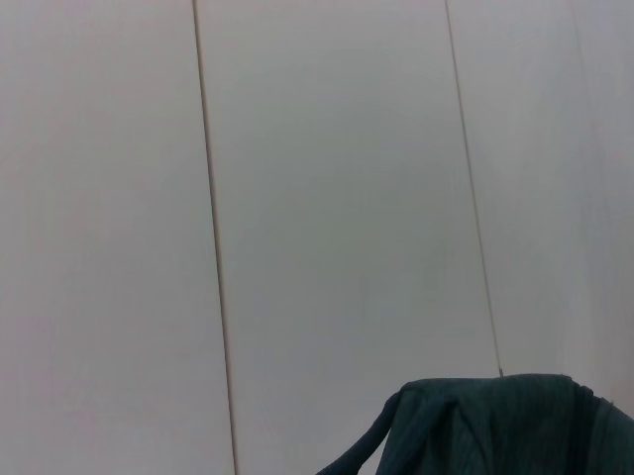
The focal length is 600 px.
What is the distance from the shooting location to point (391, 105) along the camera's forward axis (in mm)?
677

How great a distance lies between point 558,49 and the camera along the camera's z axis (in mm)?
972

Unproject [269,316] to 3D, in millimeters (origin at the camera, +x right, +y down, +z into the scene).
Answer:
(-35, 66, 521)

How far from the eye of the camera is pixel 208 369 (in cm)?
47.5

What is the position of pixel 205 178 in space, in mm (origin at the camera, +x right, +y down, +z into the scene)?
(-87, -51, 500)

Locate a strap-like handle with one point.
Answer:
(362, 456)

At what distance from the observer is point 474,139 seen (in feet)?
2.54

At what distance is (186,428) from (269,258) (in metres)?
0.16

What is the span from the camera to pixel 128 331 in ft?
1.44

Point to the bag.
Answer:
(505, 425)

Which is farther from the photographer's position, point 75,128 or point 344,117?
point 344,117

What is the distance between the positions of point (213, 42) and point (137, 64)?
0.08 metres

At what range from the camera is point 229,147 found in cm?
52.2

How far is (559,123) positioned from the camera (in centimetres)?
93.5

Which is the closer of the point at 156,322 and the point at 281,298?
the point at 156,322

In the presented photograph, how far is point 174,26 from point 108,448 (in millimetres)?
334

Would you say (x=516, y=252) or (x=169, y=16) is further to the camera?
(x=516, y=252)

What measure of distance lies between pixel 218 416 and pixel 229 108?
0.26 metres

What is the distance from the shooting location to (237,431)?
0.48 metres
